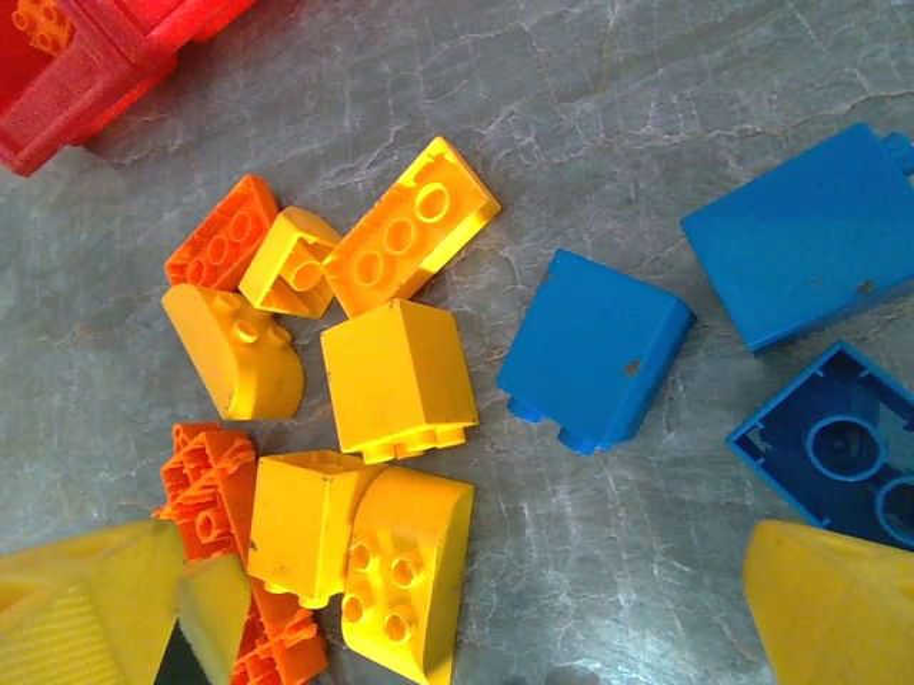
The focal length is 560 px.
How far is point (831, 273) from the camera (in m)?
0.108
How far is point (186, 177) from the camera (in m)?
0.276
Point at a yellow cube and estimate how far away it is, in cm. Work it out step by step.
Position in the image: (397, 377)
Edge pixels: (380, 307), (415, 456)
Size in pixels = √((415 - 380)² + (456 - 307)²) = 153 px
Physical size ≈ 4.4 cm
Depth = focal length × physical size / size in pixels = 560 × 4.4 / 153 = 16.1 cm
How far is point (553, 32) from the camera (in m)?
0.180
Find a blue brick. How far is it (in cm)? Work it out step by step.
Position in the image: (601, 334)
Edge pixels: (557, 421), (629, 277)
Size in pixels = √((629 - 557)² + (421 - 277)²) = 161 px
Physical size ≈ 3.8 cm
Depth = focal length × physical size / size in pixels = 560 × 3.8 / 161 = 13.2 cm
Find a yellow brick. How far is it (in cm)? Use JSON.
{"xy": [309, 491], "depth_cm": 17.1}
